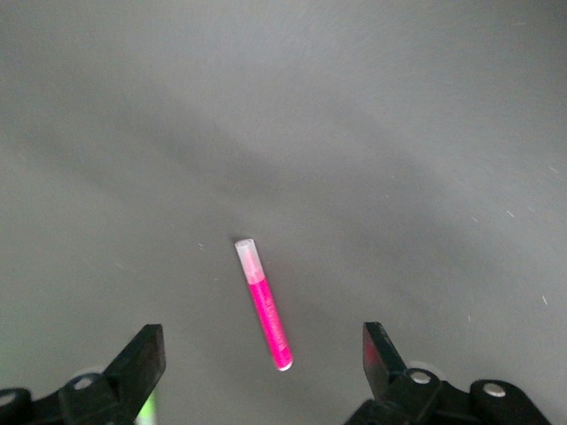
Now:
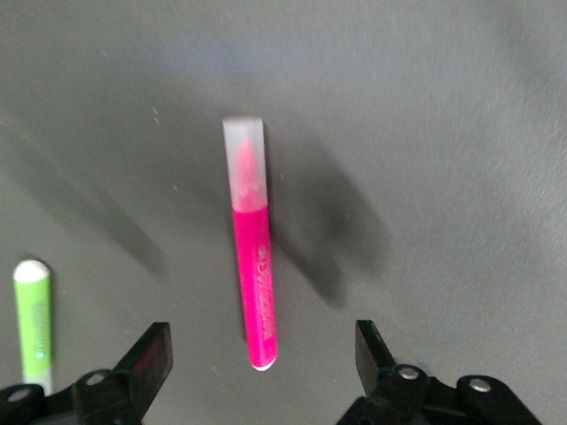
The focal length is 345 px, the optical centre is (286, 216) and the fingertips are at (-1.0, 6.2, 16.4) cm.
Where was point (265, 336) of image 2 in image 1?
[281, 348]
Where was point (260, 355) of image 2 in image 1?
[282, 360]
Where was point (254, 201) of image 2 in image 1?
[258, 277]
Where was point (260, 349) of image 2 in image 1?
[281, 356]
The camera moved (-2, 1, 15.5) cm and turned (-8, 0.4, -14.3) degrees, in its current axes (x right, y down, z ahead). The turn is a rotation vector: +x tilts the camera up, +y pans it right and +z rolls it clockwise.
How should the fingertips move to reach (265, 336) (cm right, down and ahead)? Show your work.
Match in image 1: (281, 348)
Lens distortion: small
With the camera's turn undone = (281, 348) rotated by (8, -0.4, 14.3) degrees = (254, 290)
Disparity in y = 290 - 336 = -46 px
Pixels from centre = 290 - 216 = 74 px
Depth = (focal length * move down - pixels from centre * move ahead) / disparity = (345 * 1 - 74 * 15.5) / (-46) = (345 - 1147) / (-46) = -802 / (-46) = 17.4 cm
Right of the camera = (x - centre x) * depth / focal length = (265 - 286) * 17.4 / 345 = -1.1 cm
Down from the camera = (y - centre y) * depth / focal length = (336 - 216) * 17.4 / 345 = 6.1 cm
From the fingertips = (right, down, depth) - fingertips = (-1.1, 6.1, 17.4) - (-1.0, 6.2, 16.4) = (-0.1, -0.1, 1.0) cm
Between the fingers? maybe
